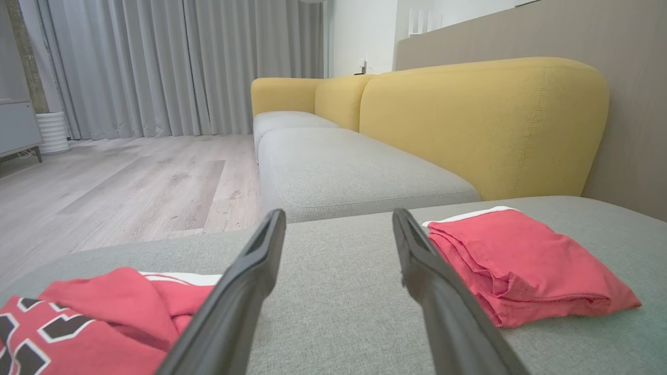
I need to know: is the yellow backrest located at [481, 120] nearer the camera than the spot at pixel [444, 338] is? no
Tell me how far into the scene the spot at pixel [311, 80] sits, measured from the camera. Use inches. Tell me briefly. The camera is separated from the spot at pixel [311, 80] by 109.5 inches.
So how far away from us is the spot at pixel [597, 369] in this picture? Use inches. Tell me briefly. In this image, the depth of the spot at pixel [597, 369] is roughly 7.3 inches.
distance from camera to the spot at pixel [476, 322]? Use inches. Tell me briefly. The distance between the lens and the spot at pixel [476, 322] is 2.3 inches.
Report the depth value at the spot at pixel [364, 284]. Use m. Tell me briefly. The depth of the spot at pixel [364, 284] is 0.277 metres.
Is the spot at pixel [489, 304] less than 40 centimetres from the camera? yes
